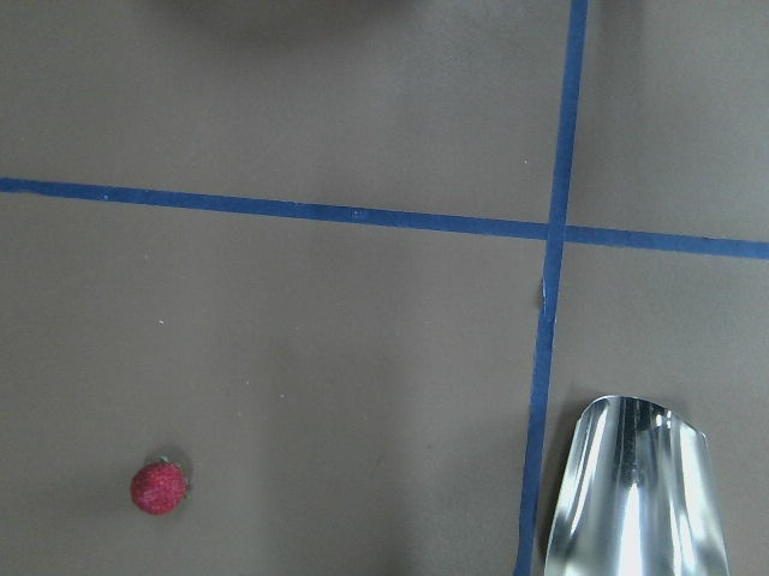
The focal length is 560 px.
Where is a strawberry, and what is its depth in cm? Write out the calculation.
Position in the image: (159, 485)
Edge pixels: (141, 469), (177, 504)
Apparent size = √((177 - 141)² + (504 - 469)²) = 50 px
Actual size ≈ 3.1 cm
Depth = focal length × actual size / apparent size = 560 × 3.1 / 50 = 34.7 cm
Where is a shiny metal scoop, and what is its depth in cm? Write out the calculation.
Position in the image: (637, 510)
Edge pixels: (561, 486), (713, 486)
Apparent size = 713 - 561 = 152 px
Actual size ≈ 8.5 cm
Depth = focal length × actual size / apparent size = 560 × 8.5 / 152 = 31.3 cm
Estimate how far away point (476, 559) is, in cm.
33.7
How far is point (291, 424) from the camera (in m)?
0.348
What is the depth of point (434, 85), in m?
0.342
